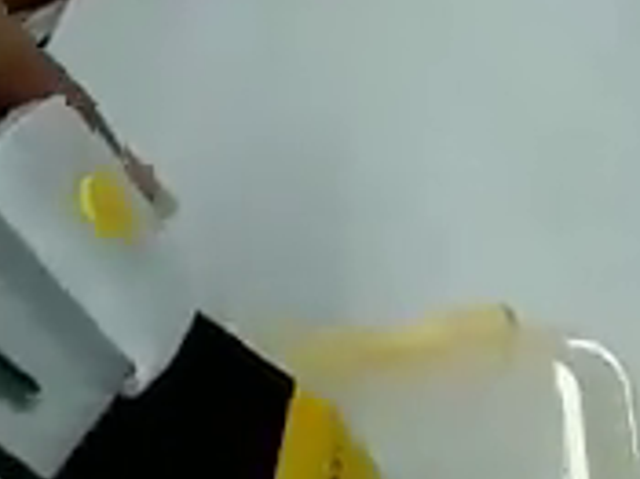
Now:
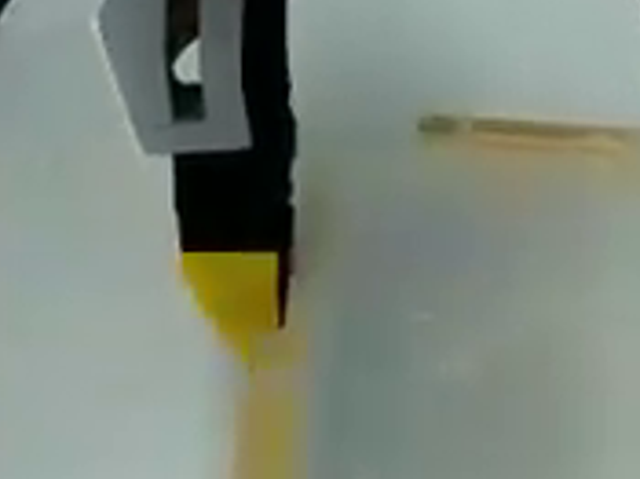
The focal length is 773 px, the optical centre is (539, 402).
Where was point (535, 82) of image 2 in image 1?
[451, 180]
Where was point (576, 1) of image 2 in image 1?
[492, 66]
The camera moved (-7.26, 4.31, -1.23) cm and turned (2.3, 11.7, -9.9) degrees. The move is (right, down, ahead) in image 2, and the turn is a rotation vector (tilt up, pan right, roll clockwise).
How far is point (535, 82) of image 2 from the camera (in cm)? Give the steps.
In image 1: (451, 180)
Lens distortion: too large to triangulate
Depth by eye ≈ 27.9 cm
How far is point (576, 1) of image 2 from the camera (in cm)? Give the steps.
In image 1: (492, 66)
Lens distortion: too large to triangulate
Depth by eye ≈ 30.8 cm
